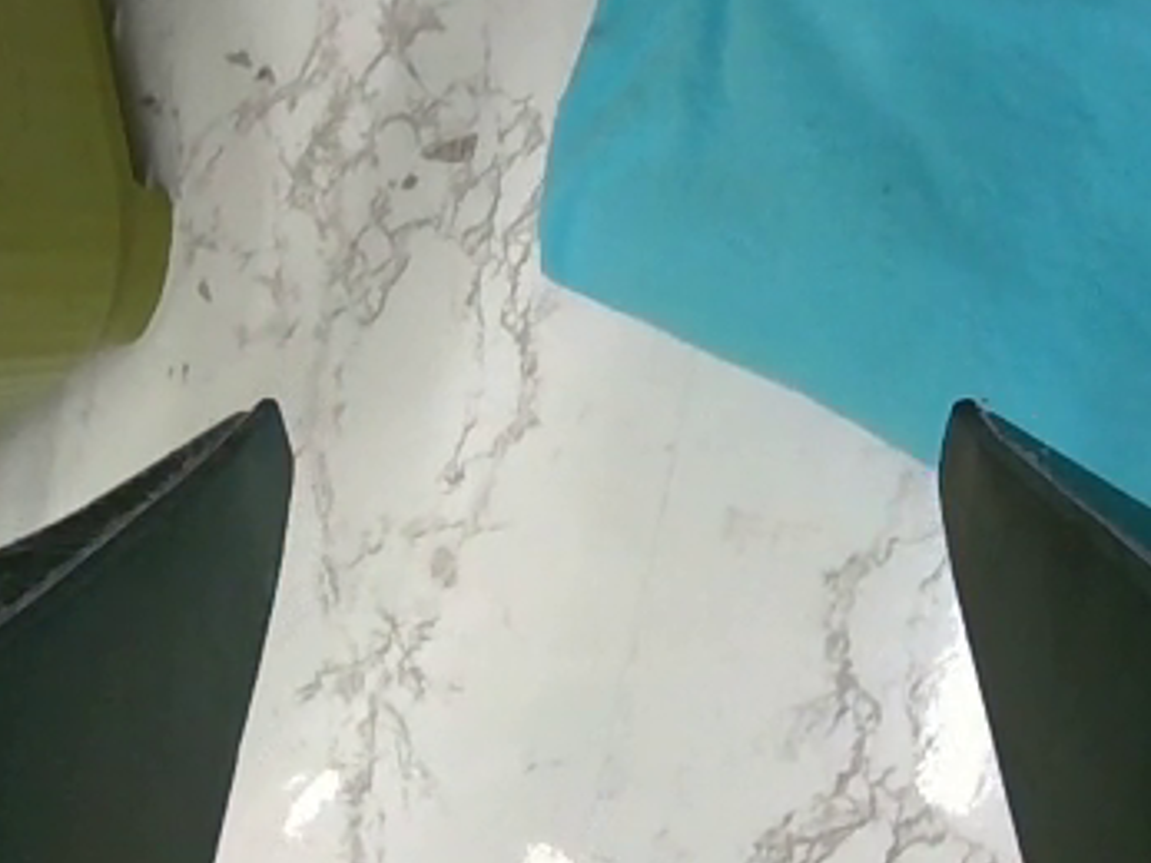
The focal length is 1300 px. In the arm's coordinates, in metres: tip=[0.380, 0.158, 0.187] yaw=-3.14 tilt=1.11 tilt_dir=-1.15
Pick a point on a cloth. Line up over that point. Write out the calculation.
Cloth: pixel (1139, 51)
Spot straight below the gripper: (1078, 413)
Gap right in the picture ~ 0.015 m
Gap up in the picture ~ 0.074 m
Picture right, in the arm's axes = (cos(yaw), sin(yaw)) = (cos(-3.14), sin(-3.14)) = (-1.000, -0.002)
Picture up, in the arm's axes = (-sin(yaw), cos(yaw)) = (0.002, -1.000)
Move = gap right * picture right + gap up * picture up = 0.015 * (-1.000, -0.002) + 0.074 * (0.002, -1.000) = (-0.015, -0.074) m
New position = tip + move = (0.380, 0.158) + (-0.015, -0.074) = (0.365, 0.084) m
Length of the move = sqrt((-0.015)**2 + (-0.074)**2) = 0.076 m
Already lined up (within 0.02 m)? 0.076 >= 0.02, so no
